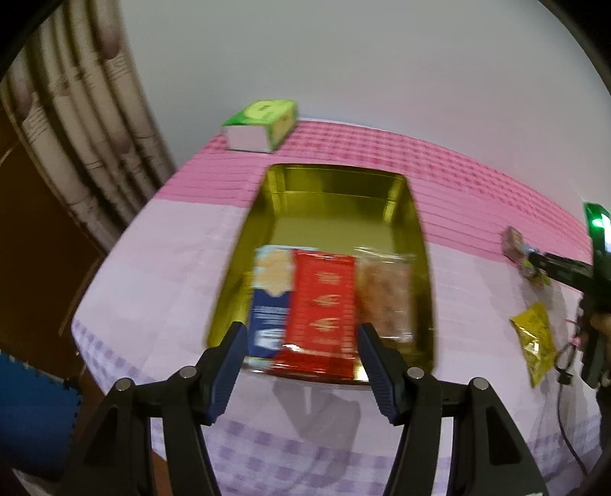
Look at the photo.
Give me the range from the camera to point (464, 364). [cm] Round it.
18
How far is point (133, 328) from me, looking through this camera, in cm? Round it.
21
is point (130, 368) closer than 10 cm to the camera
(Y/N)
N.
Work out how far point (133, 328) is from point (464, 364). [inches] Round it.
14
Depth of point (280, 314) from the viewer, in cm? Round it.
18
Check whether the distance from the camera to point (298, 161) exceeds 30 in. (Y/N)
N.
